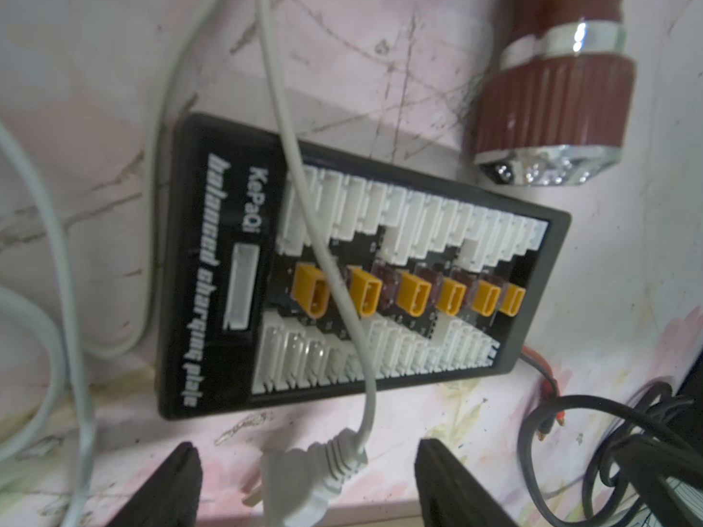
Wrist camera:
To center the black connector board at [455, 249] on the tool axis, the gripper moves 4.9 cm right and 4.6 cm up.
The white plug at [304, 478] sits 1.7 cm from the gripper's fingertips.
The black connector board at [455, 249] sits 7.8 cm from the gripper's fingertips.
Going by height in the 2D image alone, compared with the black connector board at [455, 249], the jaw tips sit lower.
